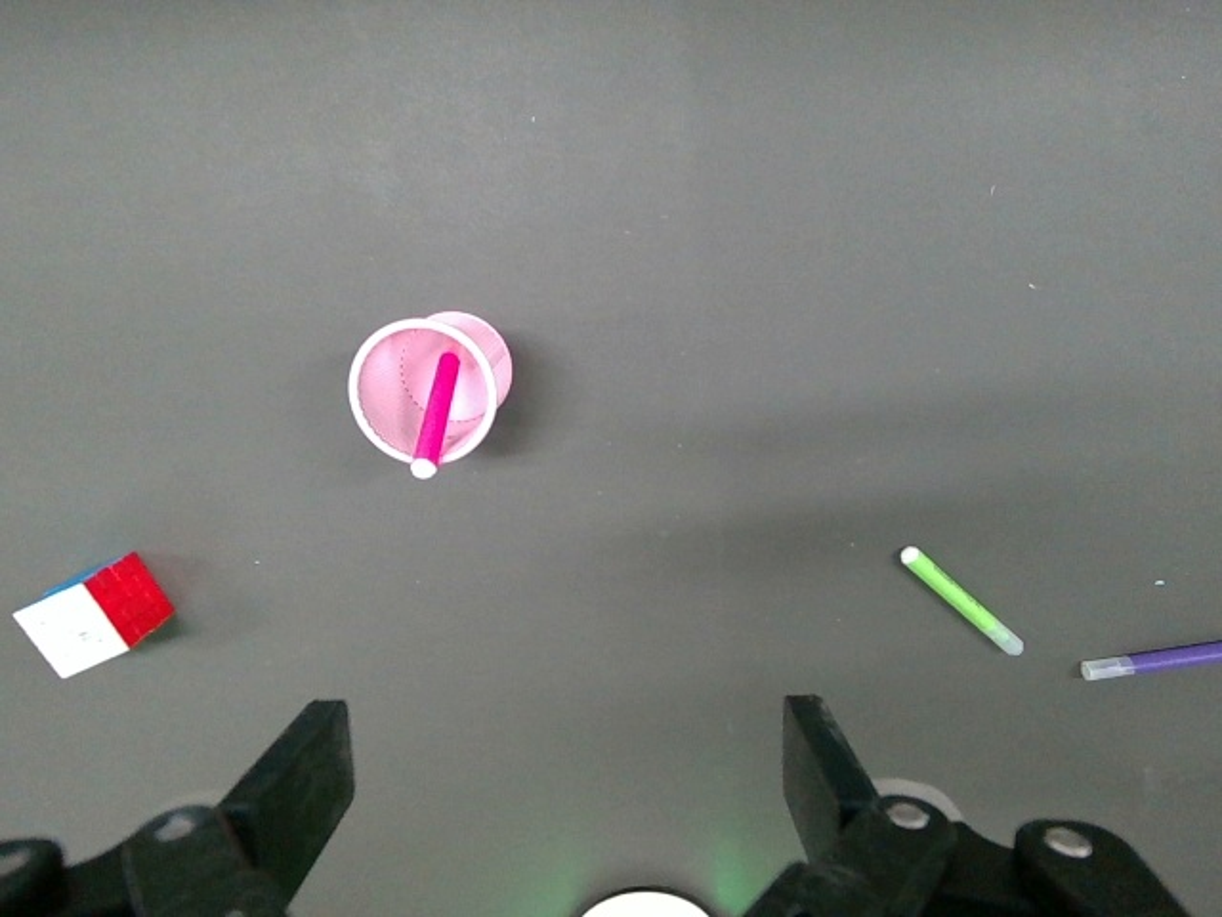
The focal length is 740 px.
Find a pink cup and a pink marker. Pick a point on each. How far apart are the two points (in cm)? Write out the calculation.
Pink cup: at (482, 352), depth: about 44.4 cm
Pink marker: at (426, 457), depth: about 44.1 cm
Offset in the image plane: about 7.1 cm
Depth offset = 44.4 - 44.1 = 0.3 cm
Total distance = sqrt(offset in the image plane^2 + depth offset^2) = sqrt(7.1^2 + 0.3^2) = 7.1 cm
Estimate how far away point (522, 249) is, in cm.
52.0
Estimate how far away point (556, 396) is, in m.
0.55
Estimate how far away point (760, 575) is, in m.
0.59
